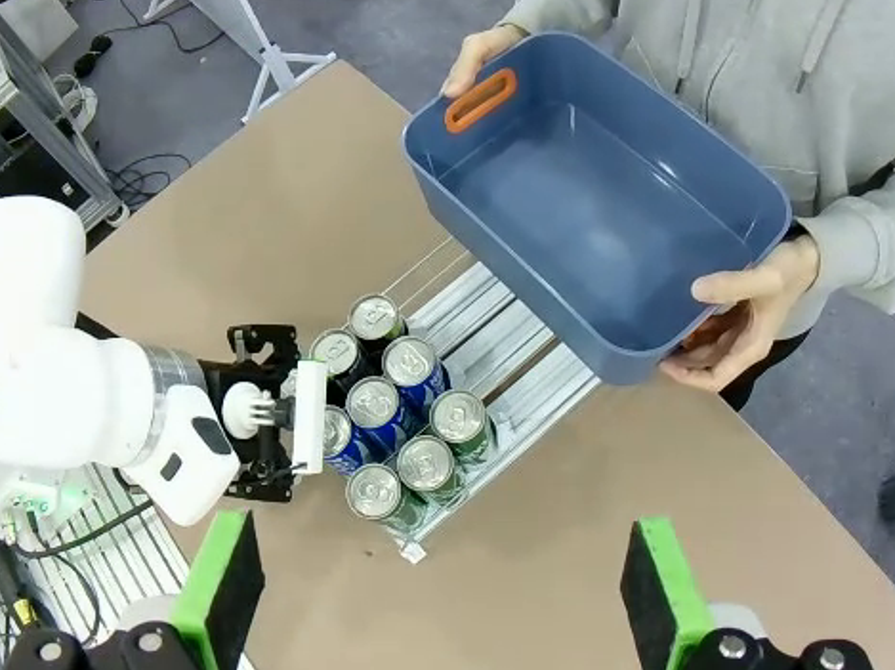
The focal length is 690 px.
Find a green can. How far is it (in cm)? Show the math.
Location: (462, 426)
Edges: (445, 442), (484, 409)
Apparent size = sqrt((484 - 445)**2 + (442 - 409)**2) = 51 px
True size ~ 4.7 cm
Depth = focal length * true size / apparent size = 690 * 4.7 / 51 = 63.6 cm
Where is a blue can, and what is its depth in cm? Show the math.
Location: (378, 409)
Edges: (361, 429), (400, 399)
Apparent size = sqrt((400 - 361)**2 + (429 - 399)**2) = 49 px
True size ~ 4.7 cm
Depth = focal length * true size / apparent size = 690 * 4.7 / 49 = 66.2 cm
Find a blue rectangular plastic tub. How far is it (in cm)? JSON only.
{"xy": [569, 174], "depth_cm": 61.9}
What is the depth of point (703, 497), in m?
0.689
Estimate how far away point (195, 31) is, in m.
2.440
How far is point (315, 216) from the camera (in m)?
0.913
